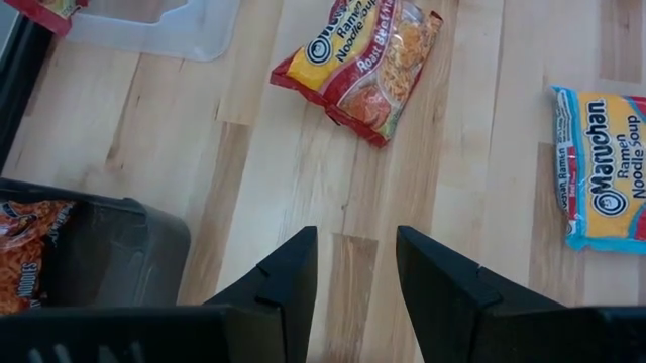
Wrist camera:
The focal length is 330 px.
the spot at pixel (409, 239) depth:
9.4 cm
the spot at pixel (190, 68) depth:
32.3 cm
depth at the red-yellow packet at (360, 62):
27.2 cm
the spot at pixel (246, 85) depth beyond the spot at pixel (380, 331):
4.7 cm
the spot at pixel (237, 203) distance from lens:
29.6 cm
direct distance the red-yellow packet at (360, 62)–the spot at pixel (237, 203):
16.3 cm
